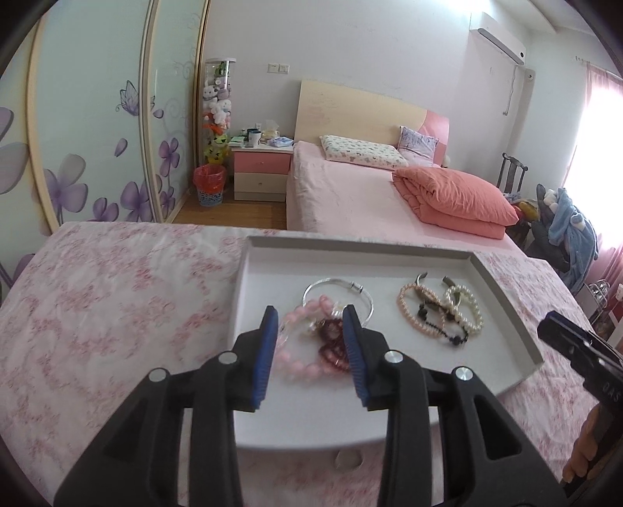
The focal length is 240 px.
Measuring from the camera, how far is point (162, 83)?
3.198 ft

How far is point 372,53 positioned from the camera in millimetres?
1466

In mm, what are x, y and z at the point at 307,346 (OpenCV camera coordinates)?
(-3, 80, 198)

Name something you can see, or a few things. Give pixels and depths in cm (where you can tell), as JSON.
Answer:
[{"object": "pink bead bracelet", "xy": [296, 363]}, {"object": "white tray", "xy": [248, 273]}, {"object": "black cord", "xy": [444, 332]}, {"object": "floral cloth", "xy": [117, 296], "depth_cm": 19.6}, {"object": "salmon bead bracelet", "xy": [413, 311]}, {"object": "silver bangle", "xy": [339, 291]}]

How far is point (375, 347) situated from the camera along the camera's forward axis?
8.4cm

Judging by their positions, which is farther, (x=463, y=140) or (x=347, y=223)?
(x=463, y=140)

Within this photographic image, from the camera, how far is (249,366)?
0.246 ft

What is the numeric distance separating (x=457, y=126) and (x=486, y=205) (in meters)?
1.510

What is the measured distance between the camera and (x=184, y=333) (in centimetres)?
18.7

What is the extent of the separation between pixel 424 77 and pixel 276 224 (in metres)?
1.950

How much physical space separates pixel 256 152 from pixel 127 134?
987 mm

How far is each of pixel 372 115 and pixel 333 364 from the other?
2130 millimetres

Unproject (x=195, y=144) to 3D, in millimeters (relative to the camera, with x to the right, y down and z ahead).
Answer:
(-1022, -973, 1792)

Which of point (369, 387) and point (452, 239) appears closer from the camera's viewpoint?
point (369, 387)

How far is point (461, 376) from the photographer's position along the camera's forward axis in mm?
60

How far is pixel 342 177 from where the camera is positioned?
4.550ft

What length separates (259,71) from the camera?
4.995 feet

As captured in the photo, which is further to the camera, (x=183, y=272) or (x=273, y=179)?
(x=273, y=179)
